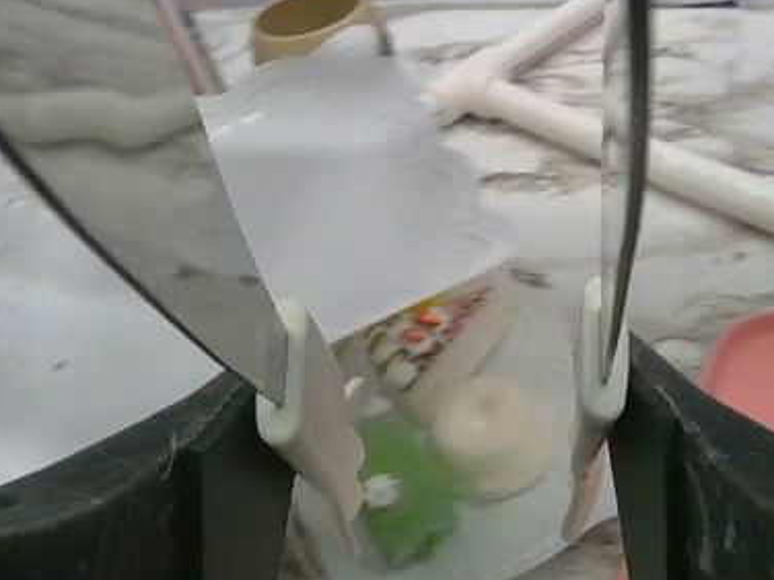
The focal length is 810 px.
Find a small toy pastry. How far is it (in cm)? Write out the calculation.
Location: (493, 441)
Opposite edges: (462, 382), (525, 489)
Apparent span = sqrt((525 - 462)^2 + (489 - 382)^2) = 124 px
Real span: about 5.6 cm
Depth = focal length * real span / apparent span = 810 * 5.6 / 124 = 36.6 cm
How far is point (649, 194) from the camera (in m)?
0.489
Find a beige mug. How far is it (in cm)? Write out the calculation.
Location: (346, 5)
Opposite edges: (253, 27), (382, 18)
Apparent span = sqrt((382 - 253)^2 + (27 - 18)^2) = 129 px
Real span: about 9.5 cm
Depth = focal length * real span / apparent span = 810 * 9.5 / 129 = 59.7 cm
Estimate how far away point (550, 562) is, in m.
0.328
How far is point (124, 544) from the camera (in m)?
0.073
